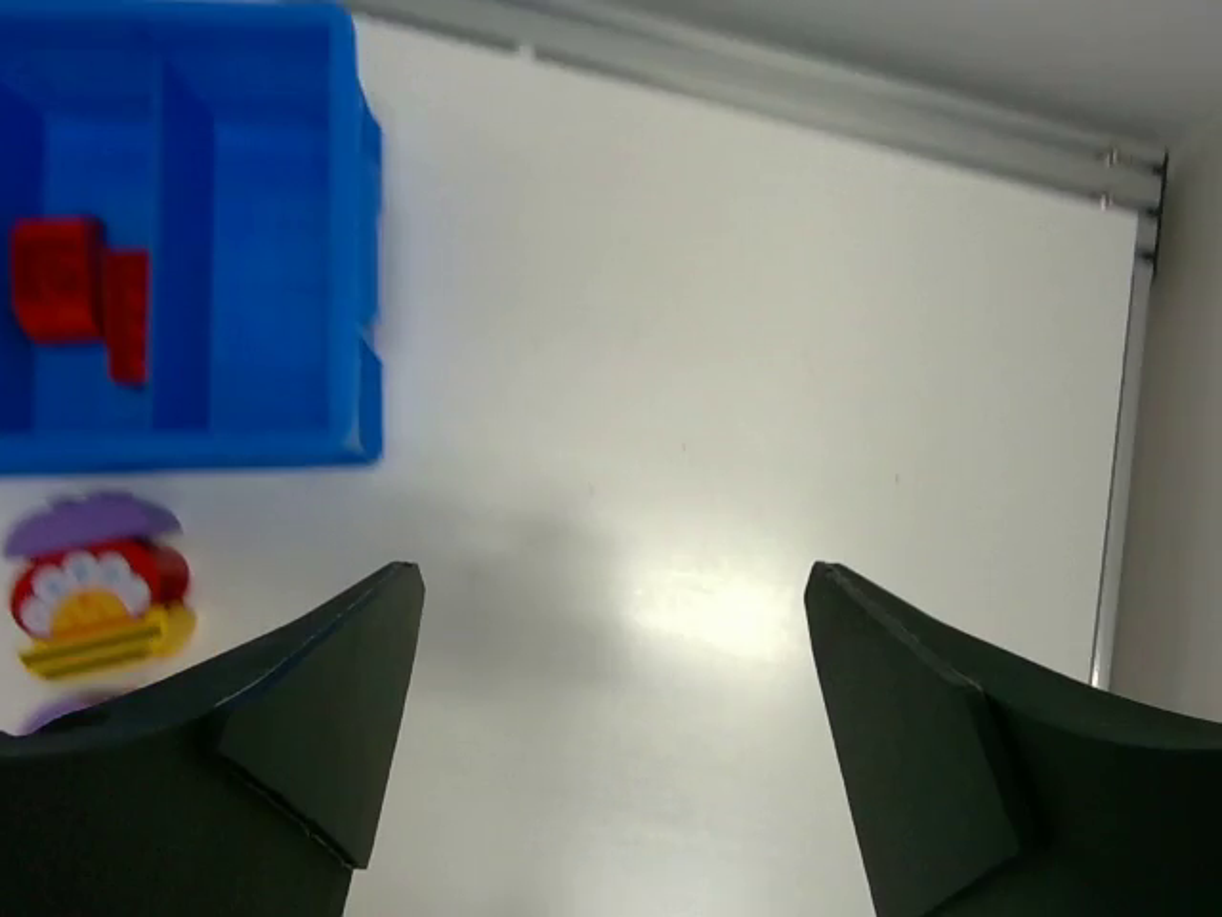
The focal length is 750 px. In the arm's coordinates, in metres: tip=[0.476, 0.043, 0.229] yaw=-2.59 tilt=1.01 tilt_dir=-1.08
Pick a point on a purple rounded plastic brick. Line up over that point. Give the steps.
Purple rounded plastic brick: pixel (69, 524)
Spot straight below the gripper: (571, 583)
Offset right in the image ≈ -0.229 m
Offset up in the image ≈ 0.026 m
Image right, in the arm's axes = (cos(yaw), sin(yaw)) = (cos(-2.59), sin(-2.59)) = (-0.852, -0.524)
Image up, in the arm's axes = (-sin(yaw), cos(yaw)) = (0.524, -0.852)
Move = offset right × image right + offset up × image up = -0.229 × (-0.852, -0.524) + 0.026 × (0.524, -0.852) = (0.209, 0.098) m
Target = tip + move = (0.476, 0.043) + (0.209, 0.098) = (0.685, 0.141) m
Distance to move = √(0.209² + 0.098²) = 0.231 m
Already lined up (within 0.02 m)? 0.231 ≥ 0.02, so no
